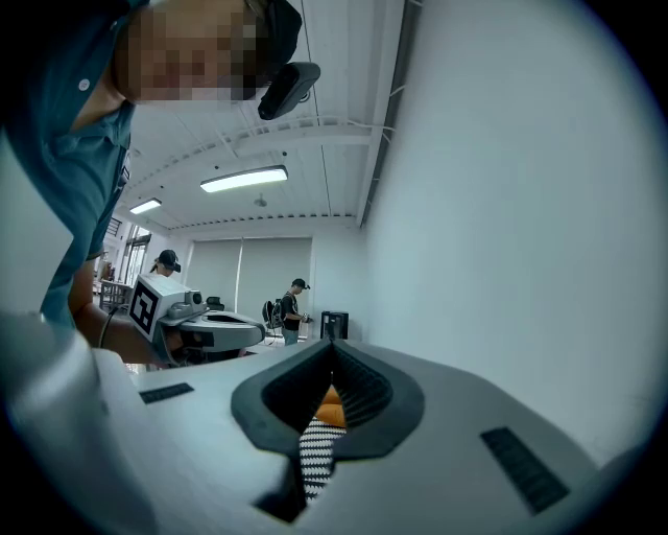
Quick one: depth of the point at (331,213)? 307.2 centimetres
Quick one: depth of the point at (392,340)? 132.6 centimetres
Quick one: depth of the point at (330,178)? 209.3 centimetres
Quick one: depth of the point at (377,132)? 117.0 centimetres
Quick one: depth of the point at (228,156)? 137.0 centimetres
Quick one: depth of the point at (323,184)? 222.5 centimetres
